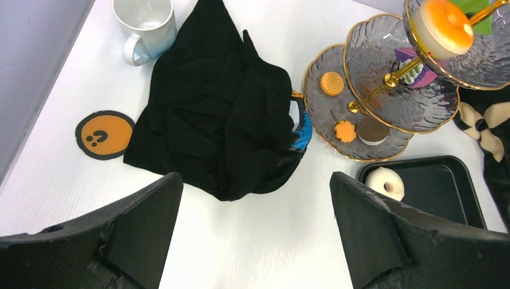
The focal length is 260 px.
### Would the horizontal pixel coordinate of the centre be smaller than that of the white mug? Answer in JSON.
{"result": "no"}

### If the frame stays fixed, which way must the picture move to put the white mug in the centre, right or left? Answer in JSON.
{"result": "right"}

